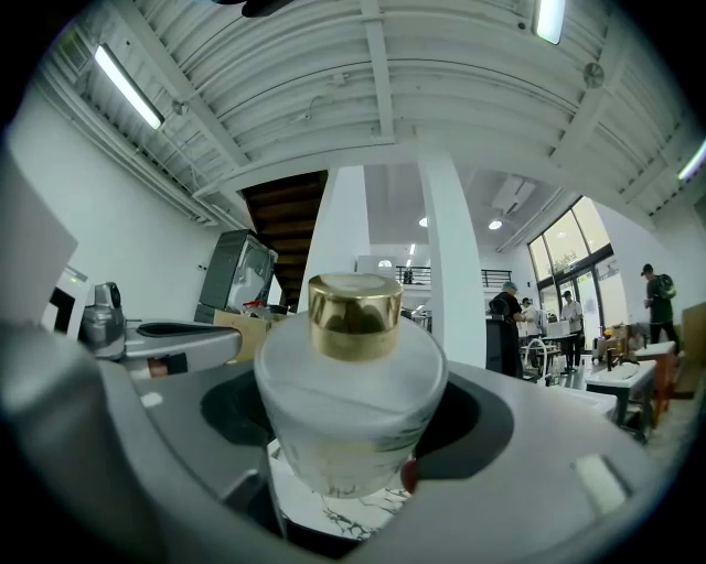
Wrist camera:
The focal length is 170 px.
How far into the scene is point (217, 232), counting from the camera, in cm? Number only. 278.4
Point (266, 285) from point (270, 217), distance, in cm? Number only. 108.9
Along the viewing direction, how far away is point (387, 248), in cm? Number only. 647.9
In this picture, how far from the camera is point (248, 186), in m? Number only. 1.741
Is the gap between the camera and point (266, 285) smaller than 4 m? yep
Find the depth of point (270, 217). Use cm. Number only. 223.4
